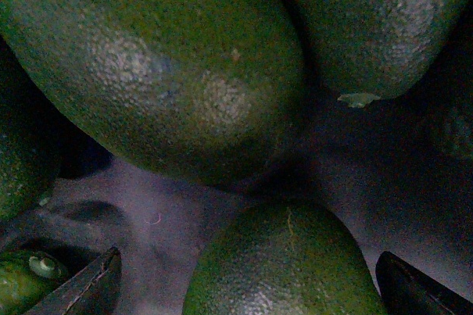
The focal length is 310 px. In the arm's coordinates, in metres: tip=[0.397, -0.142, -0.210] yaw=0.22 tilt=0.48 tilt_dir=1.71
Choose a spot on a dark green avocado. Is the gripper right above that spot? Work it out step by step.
Dark green avocado: pixel (285, 297)
Where the gripper would land: (247, 261)
Offset right in the picture: about 0.004 m
Offset up in the picture: about 0.001 m
Picture right, in the arm's axes = (cos(yaw), sin(yaw)) = (cos(0.22), sin(0.22)) = (0.976, 0.218)
Picture up, in the arm's axes = (-sin(yaw), cos(yaw)) = (-0.218, 0.976)
Move = offset right * picture right + offset up * picture up = 0.004 * (0.976, 0.218) + 0.001 * (-0.218, 0.976) = (0.004, 0.002) m
Target = tip + move = (0.397, -0.142) + (0.004, 0.002) = (0.401, -0.140) m
Length of the move = sqrt(0.004^2 + 0.002^2) = 0.004 m
Lined up (within 0.02 m)? 0.004 < 0.02, so yes
